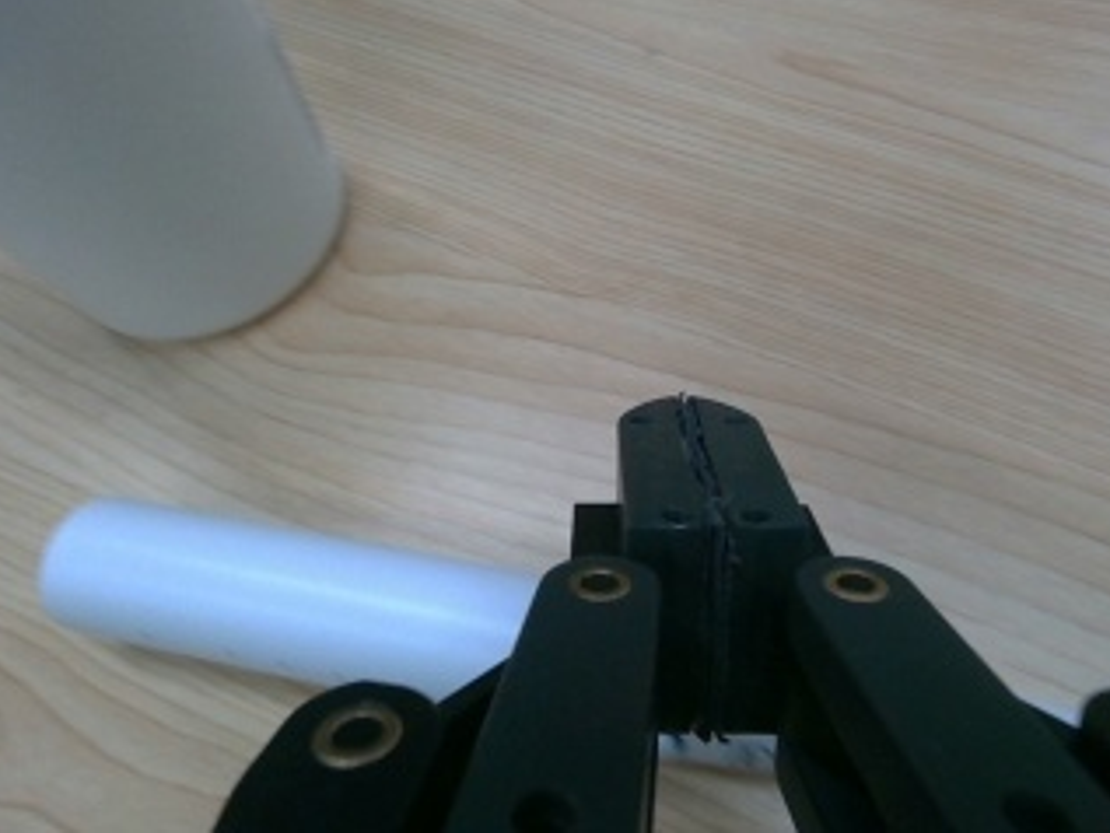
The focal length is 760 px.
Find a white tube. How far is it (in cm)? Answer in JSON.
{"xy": [281, 600], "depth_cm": 12.8}
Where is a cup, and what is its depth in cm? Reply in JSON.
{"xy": [96, 120], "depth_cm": 12.5}
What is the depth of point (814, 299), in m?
0.169
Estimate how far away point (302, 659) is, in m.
0.128
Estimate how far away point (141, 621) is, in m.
0.132
